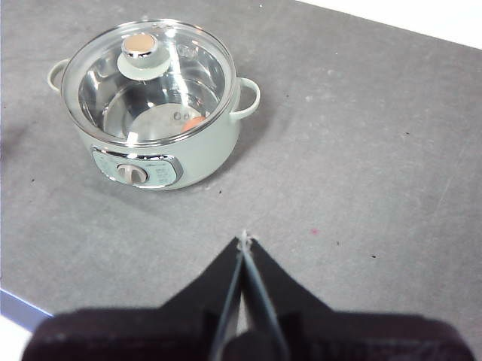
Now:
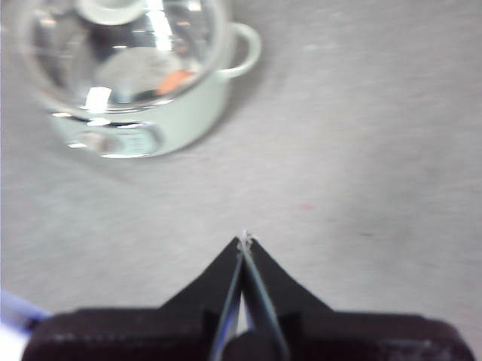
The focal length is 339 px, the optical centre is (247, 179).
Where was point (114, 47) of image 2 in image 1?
[145, 104]
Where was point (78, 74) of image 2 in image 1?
[116, 125]
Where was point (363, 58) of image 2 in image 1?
[357, 104]
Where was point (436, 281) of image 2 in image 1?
[442, 299]
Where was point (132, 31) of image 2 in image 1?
[159, 90]
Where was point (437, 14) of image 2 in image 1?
[422, 66]
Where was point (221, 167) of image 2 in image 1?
[234, 198]
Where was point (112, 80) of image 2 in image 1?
[143, 128]
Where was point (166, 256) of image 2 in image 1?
[185, 277]
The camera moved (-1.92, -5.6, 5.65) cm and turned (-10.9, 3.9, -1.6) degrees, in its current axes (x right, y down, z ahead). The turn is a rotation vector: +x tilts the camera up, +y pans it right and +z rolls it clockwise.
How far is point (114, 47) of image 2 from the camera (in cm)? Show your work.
Same point in image 1: (145, 104)
Lens distortion: small
Corrected for the turn = (145, 104) rotated by (10.9, -3.9, 1.6) degrees = (115, 26)
Disparity in y = 26 - 47 = -21 px
Pixels from centre = 26 - 179 = -153 px
Depth = (focal length * move down - pixels from centre * move ahead) / disparity = (339 * (-5.6) - (-153) * 5.65) / (-21) = (-1898.4 - (-864.45)) / (-21) = -1033.95 / (-21) = 49.2 cm
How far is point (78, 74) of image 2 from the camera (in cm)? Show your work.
Same point in image 1: (116, 125)
Lens distortion: small
Corrected for the turn = (116, 125) rotated by (10.9, -3.9, 1.6) degrees = (84, 49)
Disparity in y = 49 - 74 = -25 px
Pixels from centre = 49 - 179 = -130 px
Depth = (focal length * move down - pixels from centre * move ahead) / disparity = (339 * (-5.6) - (-130) * 5.65) / (-25) = (-1898.4 - (-734.5)) / (-25) = -1163.9 / (-25) = 46.6 cm
